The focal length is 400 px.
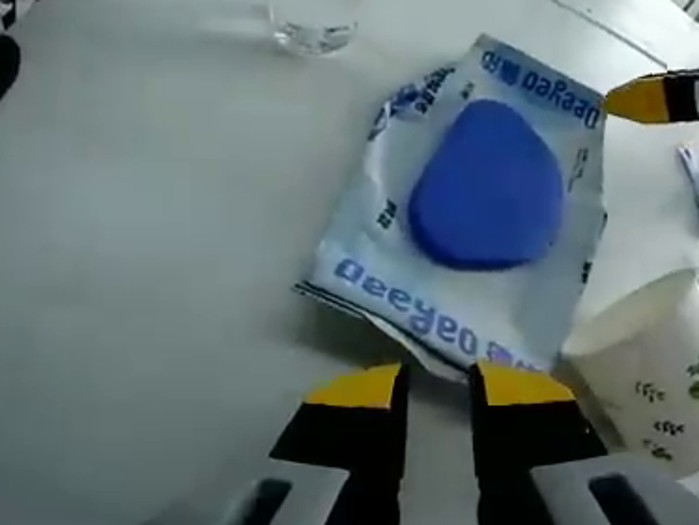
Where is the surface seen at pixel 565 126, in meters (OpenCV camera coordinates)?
(0.133, -0.083, 0.209)

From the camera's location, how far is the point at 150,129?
0.538 feet

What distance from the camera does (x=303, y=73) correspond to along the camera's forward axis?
19.7 cm

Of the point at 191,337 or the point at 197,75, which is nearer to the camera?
the point at 191,337

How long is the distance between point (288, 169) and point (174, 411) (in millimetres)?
111

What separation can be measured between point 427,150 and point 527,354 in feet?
0.347

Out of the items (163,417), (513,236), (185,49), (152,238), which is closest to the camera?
(163,417)

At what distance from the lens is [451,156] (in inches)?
7.03

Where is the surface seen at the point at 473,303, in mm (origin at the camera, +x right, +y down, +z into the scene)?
(51, 18, 159)

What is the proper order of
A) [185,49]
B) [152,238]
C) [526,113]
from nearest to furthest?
[152,238] → [185,49] → [526,113]

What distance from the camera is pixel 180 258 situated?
145 mm

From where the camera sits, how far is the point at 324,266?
13.4 cm

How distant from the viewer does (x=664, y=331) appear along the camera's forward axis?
4.12 inches

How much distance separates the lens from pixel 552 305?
0.160 meters

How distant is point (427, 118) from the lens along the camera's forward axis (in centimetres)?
19.6

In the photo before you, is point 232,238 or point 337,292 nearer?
point 337,292

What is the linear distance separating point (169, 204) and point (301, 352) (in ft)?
0.262

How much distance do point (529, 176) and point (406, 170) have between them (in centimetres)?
6.7

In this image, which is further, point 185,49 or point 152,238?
point 185,49

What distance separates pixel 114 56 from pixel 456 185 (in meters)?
0.204

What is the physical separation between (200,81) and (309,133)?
68mm

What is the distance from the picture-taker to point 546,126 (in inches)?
8.30

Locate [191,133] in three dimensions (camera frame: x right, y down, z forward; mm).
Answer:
(-76, -55, 168)
